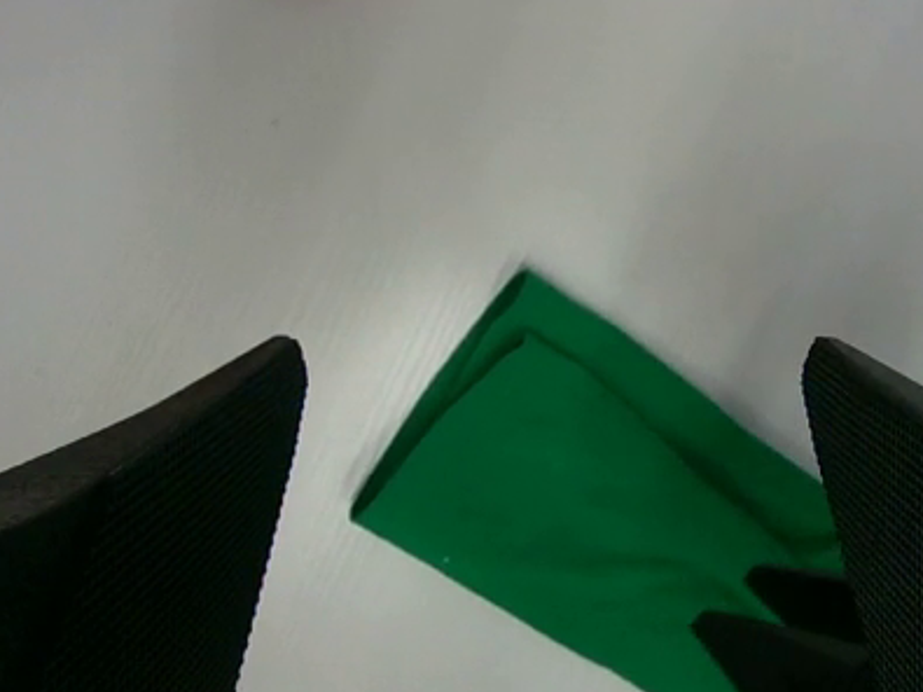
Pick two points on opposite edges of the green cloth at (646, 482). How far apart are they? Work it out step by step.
Physical size ≈ 14.7 cm
Edges: (554, 639), (699, 394)
Apparent size = √((699 - 554)² + (639 - 394)²) = 285 px
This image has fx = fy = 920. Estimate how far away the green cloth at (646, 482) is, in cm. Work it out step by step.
Depth = focal length · physical size / apparent size = 920 · 14.7 / 285 = 47.5 cm
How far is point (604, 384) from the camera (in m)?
0.468
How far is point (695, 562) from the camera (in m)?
0.483
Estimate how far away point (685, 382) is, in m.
0.475
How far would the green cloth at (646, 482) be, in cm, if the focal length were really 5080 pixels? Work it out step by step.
Depth = focal length · physical size / apparent size = 5080 · 14.7 / 285 = 262.0 cm
